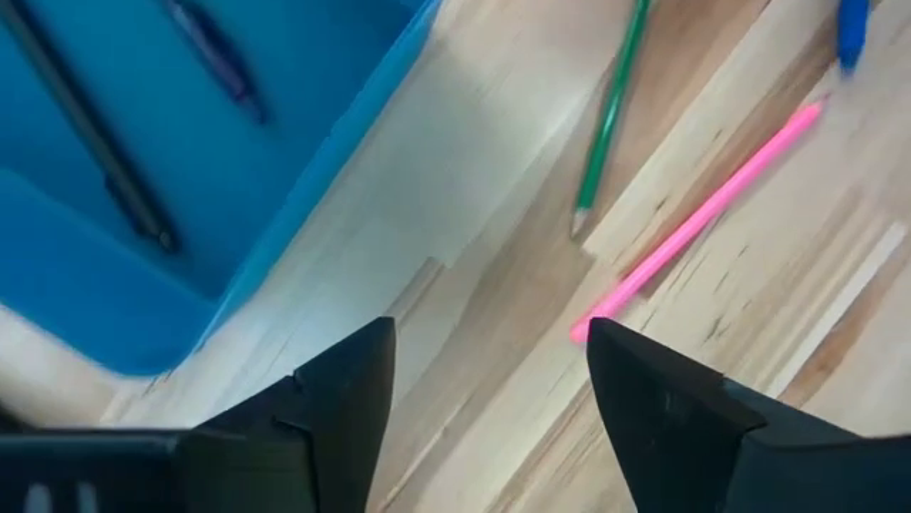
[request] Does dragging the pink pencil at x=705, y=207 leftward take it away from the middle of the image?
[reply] no
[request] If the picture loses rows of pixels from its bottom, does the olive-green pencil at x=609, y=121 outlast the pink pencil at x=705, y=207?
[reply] yes
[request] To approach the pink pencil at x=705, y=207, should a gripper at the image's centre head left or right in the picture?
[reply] right
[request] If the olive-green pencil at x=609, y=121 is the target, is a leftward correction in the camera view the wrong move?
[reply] yes
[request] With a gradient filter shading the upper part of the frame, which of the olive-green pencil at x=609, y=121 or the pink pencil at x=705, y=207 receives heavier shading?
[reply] the olive-green pencil
